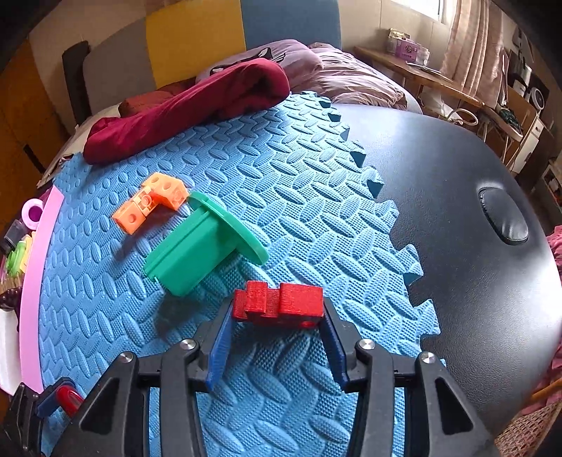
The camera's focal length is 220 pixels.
pixel of the green flanged tube: (200, 246)
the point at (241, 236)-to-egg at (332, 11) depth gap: not in this picture
pixel of the maroon cloth: (189, 105)
